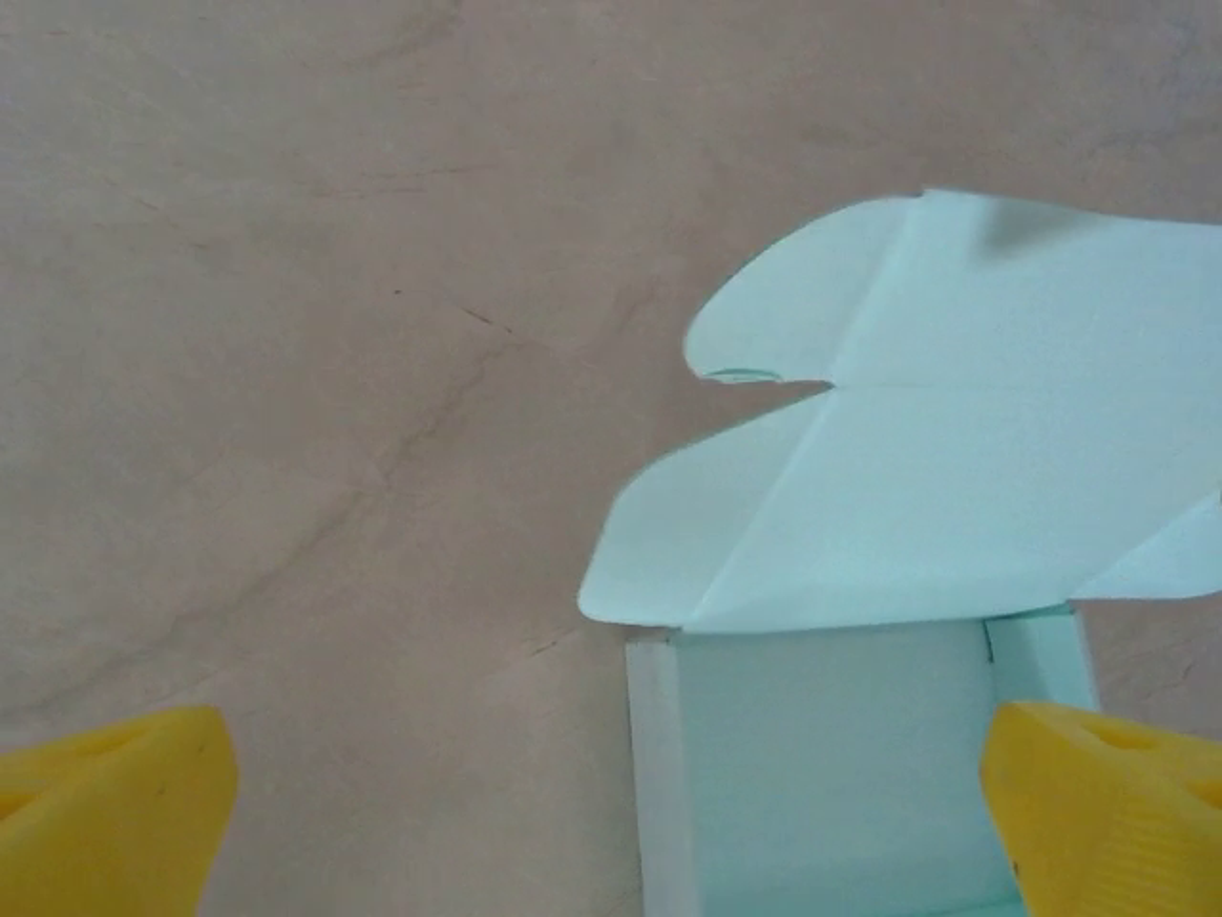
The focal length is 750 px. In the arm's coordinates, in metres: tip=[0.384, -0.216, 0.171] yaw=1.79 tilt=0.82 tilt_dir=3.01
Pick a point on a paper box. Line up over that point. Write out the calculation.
Paper box: pixel (846, 558)
Spot straight below the gripper: (432, 718)
Gap right in the picture ≈ 0.098 m
Gap up in the picture ≈ 0.042 m
Picture right, in the arm's axes = (cos(yaw), sin(yaw)) = (cos(1.79), sin(1.79)) = (-0.217, 0.976)
Picture up, in the arm's axes = (-sin(yaw), cos(yaw)) = (-0.976, -0.217)
Move = gap right × picture right + gap up × picture up = 0.098 × (-0.217, 0.976) + 0.042 × (-0.976, -0.217) = (-0.062, 0.087) m
Goal = tip + move = (0.384, -0.216) + (-0.062, 0.087) = (0.322, -0.129) m
Length of the move = √((-0.062)² + 0.087²) = 0.107 m
Lined up already (within 0.02 m)? 0.107 ≥ 0.02, so no
